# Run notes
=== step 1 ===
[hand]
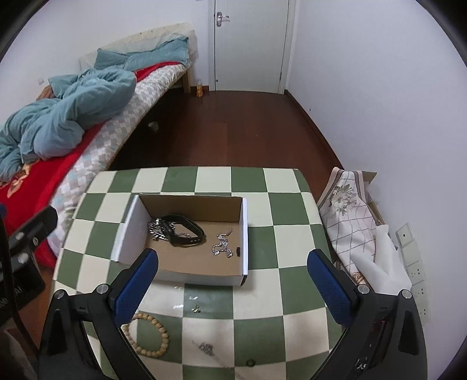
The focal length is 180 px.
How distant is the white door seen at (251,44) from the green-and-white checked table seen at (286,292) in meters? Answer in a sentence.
Taking depth into account, the green-and-white checked table seen at (286,292) and the white door seen at (251,44) are 2.238 m apart.

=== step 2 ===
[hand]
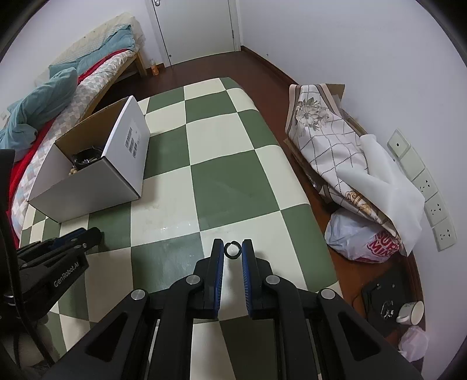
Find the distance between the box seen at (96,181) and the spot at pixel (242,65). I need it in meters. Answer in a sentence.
A straight line from the box seen at (96,181) to the spot at pixel (242,65) would be 1.788 m long.

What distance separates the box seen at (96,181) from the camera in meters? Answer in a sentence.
In camera coordinates, the box seen at (96,181) has a depth of 0.142 m.

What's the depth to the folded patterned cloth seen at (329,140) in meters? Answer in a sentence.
From the lens, the folded patterned cloth seen at (329,140) is about 0.485 m away.

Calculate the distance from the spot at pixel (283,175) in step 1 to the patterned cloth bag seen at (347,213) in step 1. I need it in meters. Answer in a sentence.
The spot at pixel (283,175) in step 1 and the patterned cloth bag seen at (347,213) in step 1 are 0.410 m apart.

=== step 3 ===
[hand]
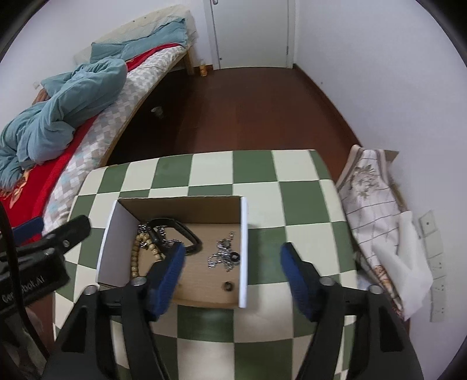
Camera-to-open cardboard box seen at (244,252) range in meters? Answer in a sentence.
The open cardboard box seen at (244,252) has a depth from the camera of 0.170 m.

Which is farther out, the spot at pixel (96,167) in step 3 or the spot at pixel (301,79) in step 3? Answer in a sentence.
Of the spot at pixel (96,167) in step 3 and the spot at pixel (301,79) in step 3, the one farther from the camera is the spot at pixel (301,79) in step 3.

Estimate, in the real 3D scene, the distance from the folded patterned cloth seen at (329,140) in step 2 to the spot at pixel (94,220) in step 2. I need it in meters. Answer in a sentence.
Measured point to point, the folded patterned cloth seen at (329,140) in step 2 and the spot at pixel (94,220) in step 2 are 0.607 m apart.

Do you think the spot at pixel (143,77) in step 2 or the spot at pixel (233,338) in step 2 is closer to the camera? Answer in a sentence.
The nearer to the camera, of the spot at pixel (143,77) in step 2 and the spot at pixel (233,338) in step 2, is the spot at pixel (233,338) in step 2.

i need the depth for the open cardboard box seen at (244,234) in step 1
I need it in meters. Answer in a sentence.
From the look of it, the open cardboard box seen at (244,234) in step 1 is 0.235 m from the camera.

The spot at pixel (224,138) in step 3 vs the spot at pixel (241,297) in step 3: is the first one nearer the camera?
no

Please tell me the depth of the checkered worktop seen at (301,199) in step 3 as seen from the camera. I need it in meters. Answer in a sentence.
The checkered worktop seen at (301,199) in step 3 has a depth from the camera of 0.276 m.

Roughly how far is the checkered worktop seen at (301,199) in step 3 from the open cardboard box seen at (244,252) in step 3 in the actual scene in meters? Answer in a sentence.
The Euclidean distance from the checkered worktop seen at (301,199) in step 3 to the open cardboard box seen at (244,252) in step 3 measures 0.153 m.

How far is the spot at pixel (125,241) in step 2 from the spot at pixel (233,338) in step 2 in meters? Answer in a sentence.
The real-world distance between the spot at pixel (125,241) in step 2 and the spot at pixel (233,338) in step 2 is approximately 0.141 m.

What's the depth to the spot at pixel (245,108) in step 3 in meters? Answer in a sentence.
Seen from the camera, the spot at pixel (245,108) in step 3 lies at a depth of 1.206 m.

